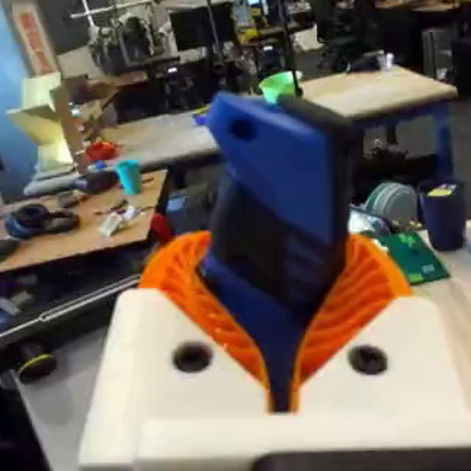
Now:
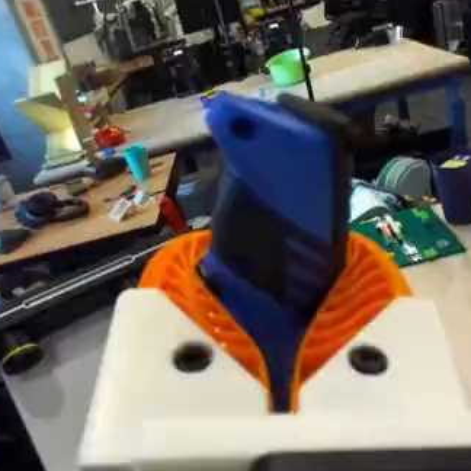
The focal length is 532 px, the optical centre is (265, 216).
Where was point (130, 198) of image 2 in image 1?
[121, 212]
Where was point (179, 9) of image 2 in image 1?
[174, 26]
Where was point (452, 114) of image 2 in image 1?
[439, 141]
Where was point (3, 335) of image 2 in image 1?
[20, 346]
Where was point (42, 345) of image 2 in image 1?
[55, 356]
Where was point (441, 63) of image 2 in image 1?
[429, 90]
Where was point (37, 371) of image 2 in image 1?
[48, 380]
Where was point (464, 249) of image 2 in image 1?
[448, 275]
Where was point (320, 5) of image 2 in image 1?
[313, 28]
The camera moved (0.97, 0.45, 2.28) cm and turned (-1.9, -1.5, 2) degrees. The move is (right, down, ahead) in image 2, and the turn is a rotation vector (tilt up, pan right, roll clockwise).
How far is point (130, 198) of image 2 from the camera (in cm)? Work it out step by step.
Same point in image 1: (121, 212)
Lens distortion: small
Without the rotation = (121, 212) rotated by (1.9, 1.5, -2) degrees = (135, 199)
Disparity in x = 135 − 130 = 5 px, too small to triangulate
Depth by eye ≈ 160.4 cm
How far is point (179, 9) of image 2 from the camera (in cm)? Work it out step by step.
Same point in image 1: (174, 26)
Lens distortion: small
Without the rotation = (174, 26) rotated by (1.9, 1.5, -2) degrees = (180, 10)
Disparity in x = 180 − 179 = 1 px, too small to triangulate
Depth by eye ≈ 506.1 cm
